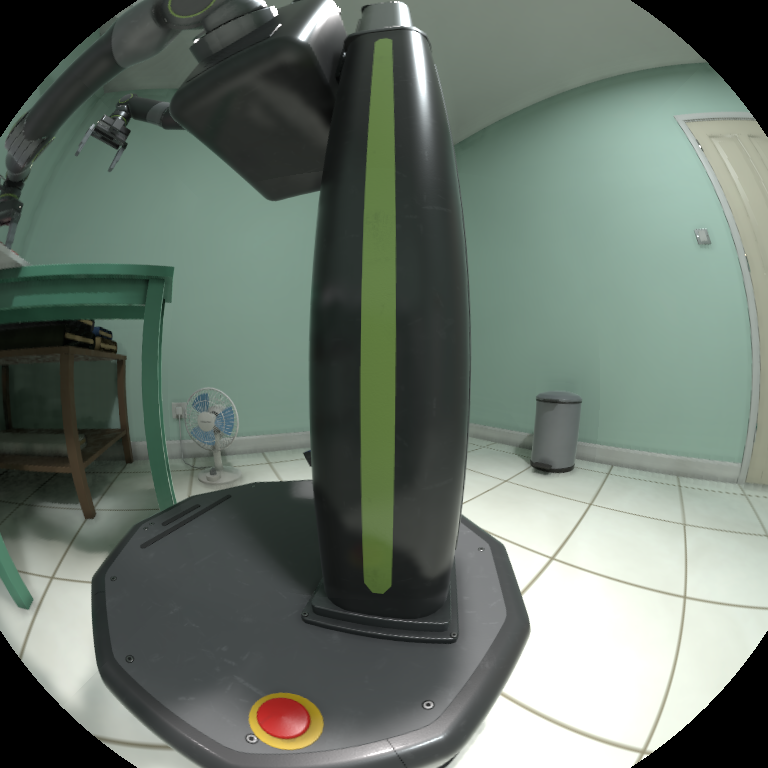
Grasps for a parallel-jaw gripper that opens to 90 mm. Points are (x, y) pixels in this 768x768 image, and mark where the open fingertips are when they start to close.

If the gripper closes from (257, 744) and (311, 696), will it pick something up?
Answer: Yes

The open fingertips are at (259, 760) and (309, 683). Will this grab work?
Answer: Yes

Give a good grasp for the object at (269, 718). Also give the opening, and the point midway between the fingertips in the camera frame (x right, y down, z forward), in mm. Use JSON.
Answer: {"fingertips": [[247, 737], [322, 702]], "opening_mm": 58, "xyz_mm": [-60, 204, 64]}

